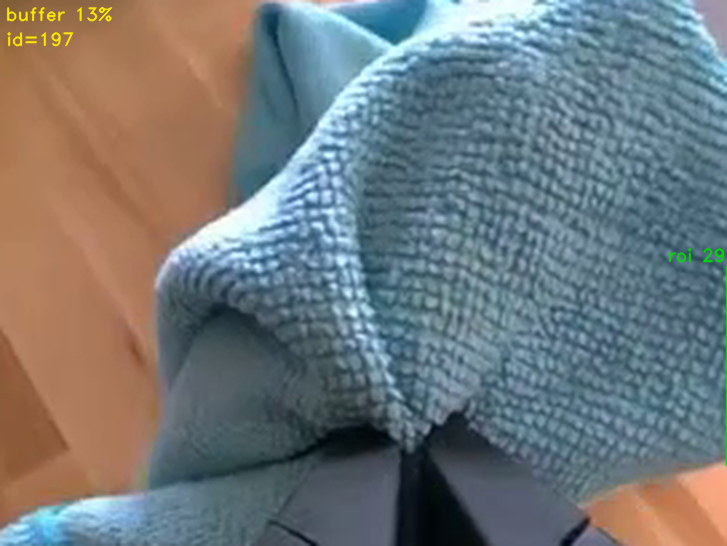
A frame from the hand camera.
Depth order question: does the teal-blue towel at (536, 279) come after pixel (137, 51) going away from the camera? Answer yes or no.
no

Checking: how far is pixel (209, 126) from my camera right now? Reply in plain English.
From the viewpoint of this photo, pixel (209, 126) is 40.5 centimetres away.

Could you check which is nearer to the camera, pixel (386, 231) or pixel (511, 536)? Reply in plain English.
For pixel (386, 231) versus pixel (511, 536), closer to the camera is pixel (511, 536).

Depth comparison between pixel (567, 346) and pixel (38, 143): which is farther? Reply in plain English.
Depth comparison of pixel (567, 346) and pixel (38, 143): the farther is pixel (38, 143).

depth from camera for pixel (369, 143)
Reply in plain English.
As far as I can tell, pixel (369, 143) is 10.6 centimetres from the camera.

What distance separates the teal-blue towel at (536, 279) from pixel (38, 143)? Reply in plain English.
A string stretched from the teal-blue towel at (536, 279) to pixel (38, 143) would measure 33.2 centimetres.

